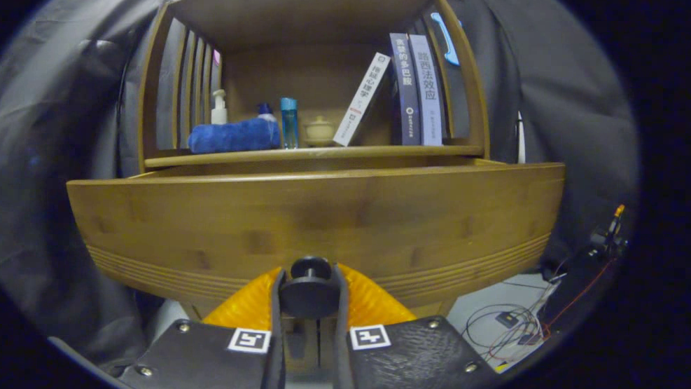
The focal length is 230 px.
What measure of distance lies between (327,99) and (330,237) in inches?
21.42

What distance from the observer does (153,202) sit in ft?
0.429

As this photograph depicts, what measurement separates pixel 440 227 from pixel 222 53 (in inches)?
28.91

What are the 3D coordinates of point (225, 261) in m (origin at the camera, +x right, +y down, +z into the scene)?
(-0.090, 0.061, 0.152)

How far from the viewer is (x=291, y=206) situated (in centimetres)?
15.3

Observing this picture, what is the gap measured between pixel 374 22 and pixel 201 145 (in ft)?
1.731

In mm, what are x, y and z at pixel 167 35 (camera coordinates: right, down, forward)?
(-314, -340, 219)

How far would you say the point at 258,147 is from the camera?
0.384m

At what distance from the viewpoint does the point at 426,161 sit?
342 mm

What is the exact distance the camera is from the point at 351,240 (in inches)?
6.54

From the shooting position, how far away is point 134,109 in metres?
0.442

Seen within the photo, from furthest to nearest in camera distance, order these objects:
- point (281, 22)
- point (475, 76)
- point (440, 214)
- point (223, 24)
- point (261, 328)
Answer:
point (281, 22) > point (223, 24) > point (475, 76) > point (440, 214) > point (261, 328)

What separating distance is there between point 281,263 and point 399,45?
46.9 cm

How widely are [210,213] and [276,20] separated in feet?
1.780

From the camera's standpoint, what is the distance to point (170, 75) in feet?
1.593

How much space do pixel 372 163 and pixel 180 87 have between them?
0.405 metres

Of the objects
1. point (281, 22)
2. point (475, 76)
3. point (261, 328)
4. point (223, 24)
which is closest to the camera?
point (261, 328)

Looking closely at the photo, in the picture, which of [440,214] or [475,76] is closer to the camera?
[440,214]

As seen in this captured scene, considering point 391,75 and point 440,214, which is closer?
point 440,214

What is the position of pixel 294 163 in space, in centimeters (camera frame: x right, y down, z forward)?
(-7.2, -5.0, 31.5)

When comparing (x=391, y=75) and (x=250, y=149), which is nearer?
(x=250, y=149)

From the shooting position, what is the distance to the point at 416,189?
0.166 m

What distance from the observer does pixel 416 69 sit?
13.63 inches
